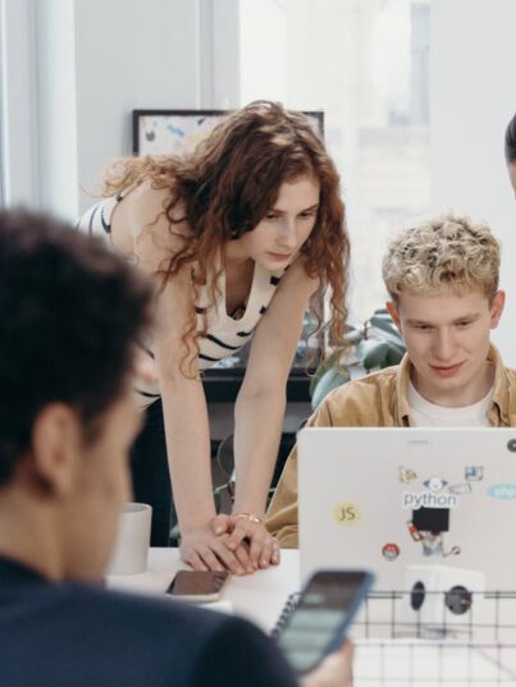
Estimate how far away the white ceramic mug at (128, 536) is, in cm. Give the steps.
Edge pixels: (143, 503), (125, 576)
Actual size across the line of sight ≈ 10.4 cm
Apparent size = sqrt((143 - 125)^2 + (576 - 503)^2) = 75 px
Focal length ≈ 1330 px
Distance from the camera = focal length * actual size / apparent size = 1330 * 10.4 / 75 = 184.4 cm
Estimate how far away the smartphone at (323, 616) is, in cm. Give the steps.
Edge pixels: (369, 571), (295, 672)
Actual size across the line of sight ≈ 9.1 cm
Apparent size = sqrt((369 - 295)^2 + (672 - 571)^2) = 125 px
Distance from the camera = focal length * actual size / apparent size = 1330 * 9.1 / 125 = 96.8 cm
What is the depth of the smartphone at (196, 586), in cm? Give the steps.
Edge pixels: (168, 584), (223, 588)
Actual size across the line of sight ≈ 7.2 cm
Apparent size = sqrt((223 - 168)^2 + (588 - 584)^2) = 55 px
Distance from the camera = focal length * actual size / apparent size = 1330 * 7.2 / 55 = 174.1 cm
